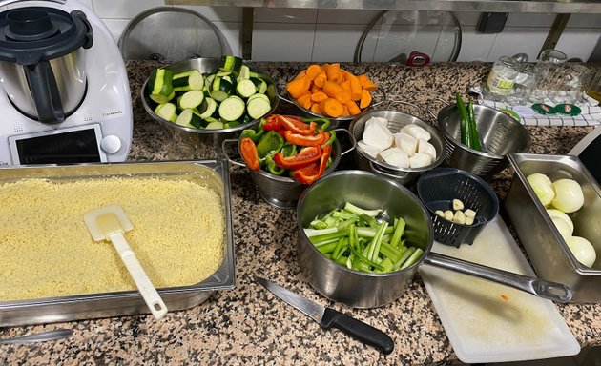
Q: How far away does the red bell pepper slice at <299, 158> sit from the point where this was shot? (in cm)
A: 112.6 centimeters.
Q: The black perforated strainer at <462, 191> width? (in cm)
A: 13.4 centimeters.
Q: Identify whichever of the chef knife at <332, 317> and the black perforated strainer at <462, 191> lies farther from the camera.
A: The black perforated strainer.
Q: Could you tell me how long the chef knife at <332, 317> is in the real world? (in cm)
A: 22.4 centimeters.
